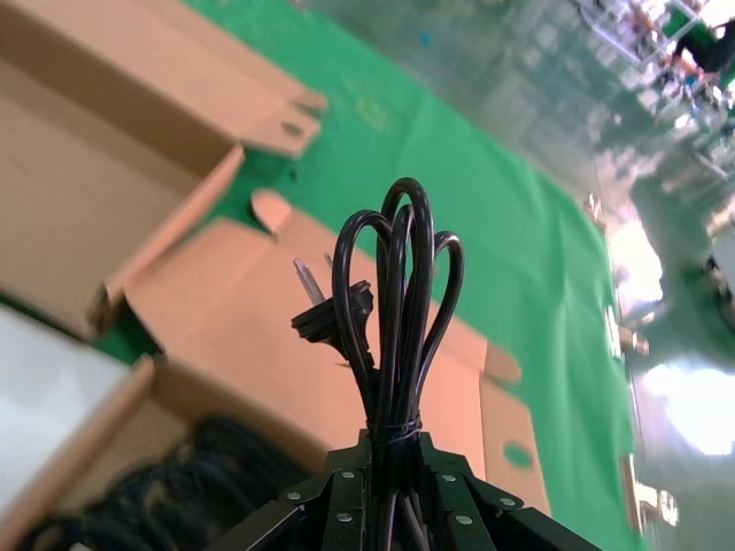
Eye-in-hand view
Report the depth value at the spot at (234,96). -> 436 millimetres
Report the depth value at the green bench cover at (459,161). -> 640 millimetres
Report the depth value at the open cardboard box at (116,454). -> 254 millimetres
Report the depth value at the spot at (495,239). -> 579 millimetres
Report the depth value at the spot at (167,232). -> 290 millimetres
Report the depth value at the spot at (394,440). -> 133 millimetres
